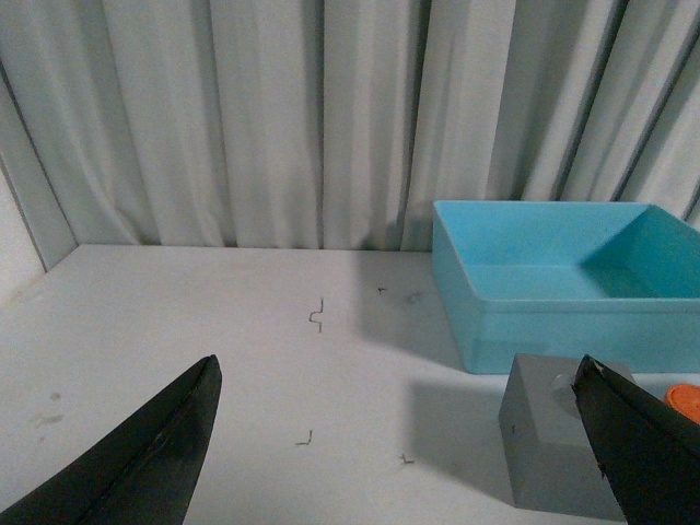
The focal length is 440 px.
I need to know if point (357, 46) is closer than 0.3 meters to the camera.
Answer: No.
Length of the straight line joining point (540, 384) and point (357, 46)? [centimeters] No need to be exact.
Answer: Approx. 41 centimeters.
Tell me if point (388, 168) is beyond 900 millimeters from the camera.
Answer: No.
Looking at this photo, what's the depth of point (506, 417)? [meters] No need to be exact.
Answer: Approx. 0.38 meters.
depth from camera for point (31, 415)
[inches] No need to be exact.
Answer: Approx. 16 inches.
